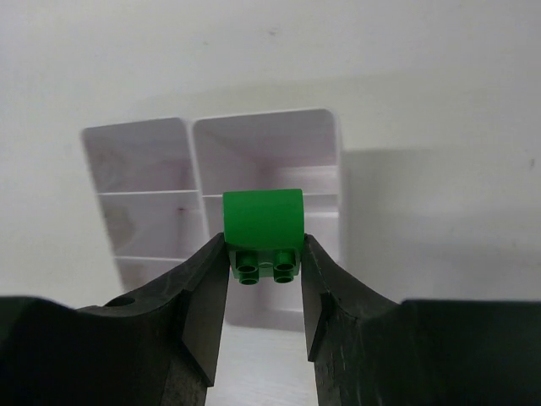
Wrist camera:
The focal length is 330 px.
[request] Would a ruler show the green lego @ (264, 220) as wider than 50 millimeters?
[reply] no
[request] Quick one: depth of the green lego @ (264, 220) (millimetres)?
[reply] 137 millimeters
